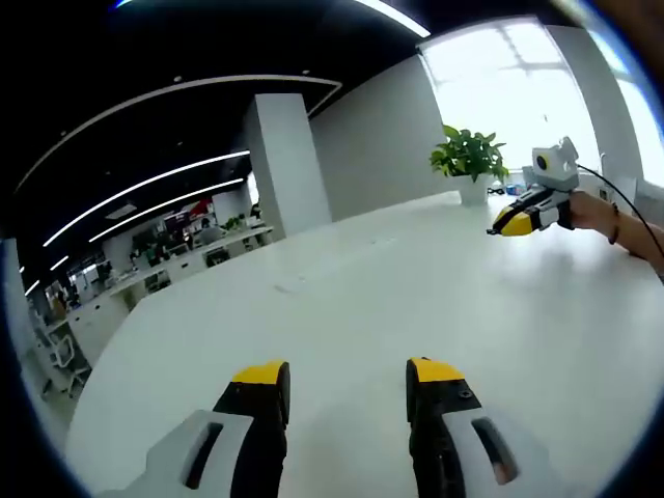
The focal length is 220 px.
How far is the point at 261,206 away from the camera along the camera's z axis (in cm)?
260.3

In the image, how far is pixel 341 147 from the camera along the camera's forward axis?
3042mm

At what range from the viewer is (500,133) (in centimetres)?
142.0

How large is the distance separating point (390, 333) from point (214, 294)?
377 mm

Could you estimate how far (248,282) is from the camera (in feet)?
1.364

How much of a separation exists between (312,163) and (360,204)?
0.987 m

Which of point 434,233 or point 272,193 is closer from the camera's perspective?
point 434,233

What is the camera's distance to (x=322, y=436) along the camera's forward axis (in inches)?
3.68

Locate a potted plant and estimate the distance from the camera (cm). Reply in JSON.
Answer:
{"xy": [469, 158], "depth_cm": 67.4}

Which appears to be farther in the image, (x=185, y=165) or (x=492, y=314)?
(x=185, y=165)

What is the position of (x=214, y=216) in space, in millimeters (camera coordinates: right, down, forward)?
(-3018, -1015, 4507)

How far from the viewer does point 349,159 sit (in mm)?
3021

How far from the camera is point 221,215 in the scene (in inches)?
180.96

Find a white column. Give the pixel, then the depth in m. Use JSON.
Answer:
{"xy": [285, 161], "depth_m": 2.292}

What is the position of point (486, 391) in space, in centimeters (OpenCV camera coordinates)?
(8.6, 7.9, 9.1)

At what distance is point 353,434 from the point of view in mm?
92

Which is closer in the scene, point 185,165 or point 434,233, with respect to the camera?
point 434,233

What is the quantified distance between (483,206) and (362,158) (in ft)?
8.232

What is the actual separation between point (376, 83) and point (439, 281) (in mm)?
3033
